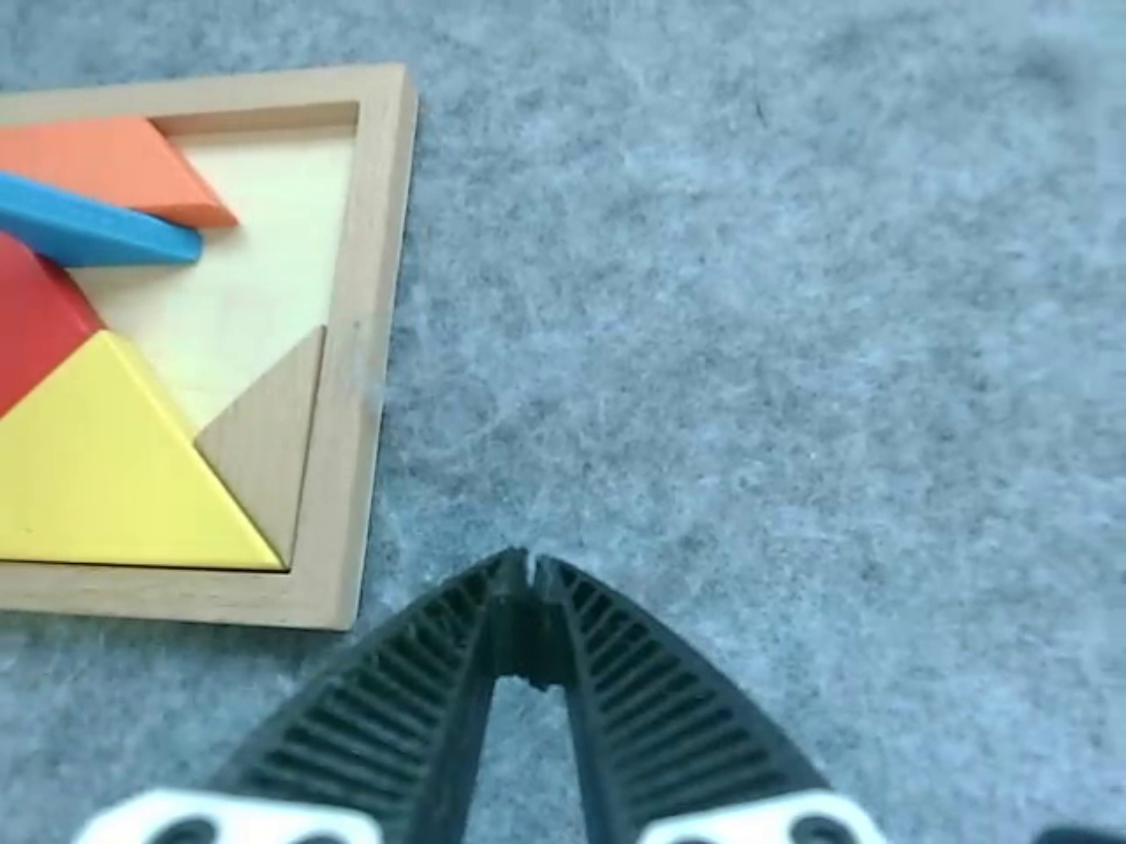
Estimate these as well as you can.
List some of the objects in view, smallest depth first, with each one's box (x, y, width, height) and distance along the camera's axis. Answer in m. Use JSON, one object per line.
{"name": "brown wooden triangle block", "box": [195, 327, 130, 239], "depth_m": 0.154}
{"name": "yellow triangle block", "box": [0, 331, 283, 239], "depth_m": 0.157}
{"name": "blue puzzle block", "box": [0, 171, 202, 96], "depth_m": 0.163}
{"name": "wooden puzzle tray", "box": [0, 65, 417, 564], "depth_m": 0.166}
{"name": "red puzzle block", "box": [0, 232, 104, 185], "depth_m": 0.168}
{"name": "orange puzzle block", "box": [0, 116, 238, 113], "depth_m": 0.176}

